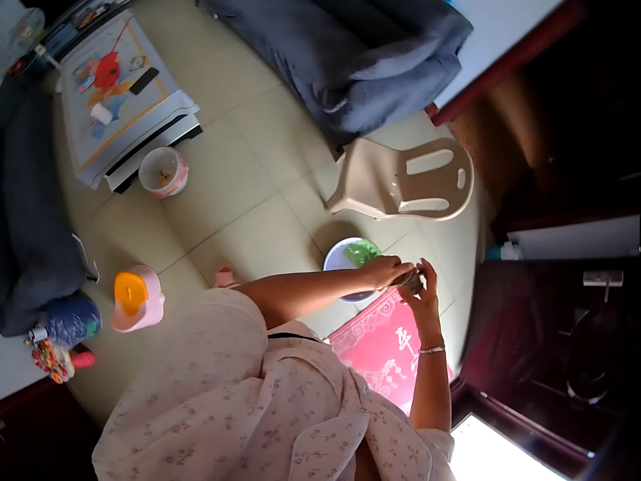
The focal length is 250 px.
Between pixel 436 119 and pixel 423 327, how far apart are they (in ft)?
5.491

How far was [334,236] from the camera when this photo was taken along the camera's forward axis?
133.6 centimetres

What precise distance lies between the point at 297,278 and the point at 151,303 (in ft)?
3.592

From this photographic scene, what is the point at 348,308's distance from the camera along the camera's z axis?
135.8 centimetres

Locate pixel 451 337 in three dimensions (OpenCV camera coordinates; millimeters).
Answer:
(992, 704, 1549)

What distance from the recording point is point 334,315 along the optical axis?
1355 millimetres

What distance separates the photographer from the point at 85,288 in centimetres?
101.3

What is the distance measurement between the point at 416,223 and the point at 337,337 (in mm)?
833

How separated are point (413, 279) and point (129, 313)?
132.0cm

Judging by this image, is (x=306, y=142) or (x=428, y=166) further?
(x=306, y=142)

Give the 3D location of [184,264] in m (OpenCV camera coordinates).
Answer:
(-0.744, 0.139, 1.215)

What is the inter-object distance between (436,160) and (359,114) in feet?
1.244

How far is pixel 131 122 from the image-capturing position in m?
0.757

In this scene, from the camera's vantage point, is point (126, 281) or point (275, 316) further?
point (126, 281)

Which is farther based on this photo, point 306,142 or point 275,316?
point 306,142

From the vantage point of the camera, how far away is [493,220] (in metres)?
1.595

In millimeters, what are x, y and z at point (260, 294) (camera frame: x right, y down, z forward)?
(-79, 72, 315)

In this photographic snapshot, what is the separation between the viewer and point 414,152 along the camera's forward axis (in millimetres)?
1034

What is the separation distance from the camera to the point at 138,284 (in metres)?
0.997

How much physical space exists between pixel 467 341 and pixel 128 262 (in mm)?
2505

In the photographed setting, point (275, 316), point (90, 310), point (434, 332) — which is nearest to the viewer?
point (275, 316)

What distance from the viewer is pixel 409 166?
1.071 m

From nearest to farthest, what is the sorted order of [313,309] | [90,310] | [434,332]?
[313,309] → [434,332] → [90,310]
